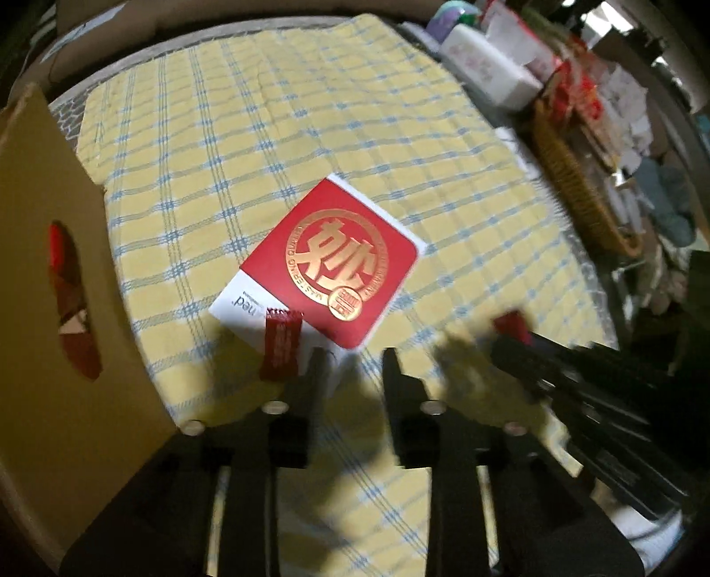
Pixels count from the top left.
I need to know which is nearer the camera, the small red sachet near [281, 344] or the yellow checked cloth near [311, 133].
small red sachet
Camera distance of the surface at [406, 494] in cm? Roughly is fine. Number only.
16
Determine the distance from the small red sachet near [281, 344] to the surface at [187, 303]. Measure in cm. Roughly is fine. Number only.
7
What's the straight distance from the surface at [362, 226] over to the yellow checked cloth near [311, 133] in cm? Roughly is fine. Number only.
11
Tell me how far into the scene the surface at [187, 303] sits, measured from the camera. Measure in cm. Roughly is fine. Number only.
16
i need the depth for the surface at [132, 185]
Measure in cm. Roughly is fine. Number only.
17
